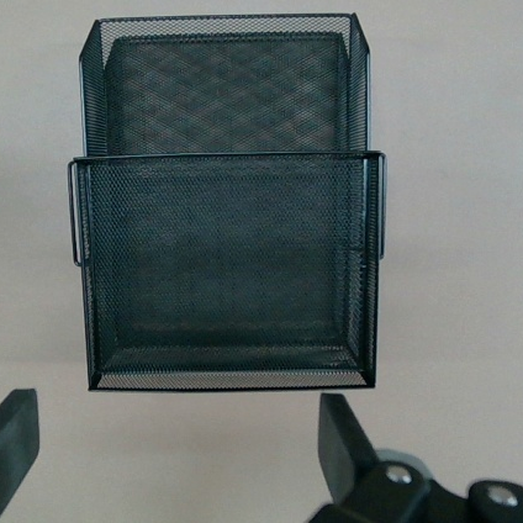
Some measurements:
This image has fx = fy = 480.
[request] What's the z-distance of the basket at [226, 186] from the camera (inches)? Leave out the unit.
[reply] 21.1
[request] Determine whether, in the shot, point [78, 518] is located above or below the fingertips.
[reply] below
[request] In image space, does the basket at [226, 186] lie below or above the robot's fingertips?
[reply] above
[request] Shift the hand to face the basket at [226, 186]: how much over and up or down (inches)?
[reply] 1.1 right, 2.5 up
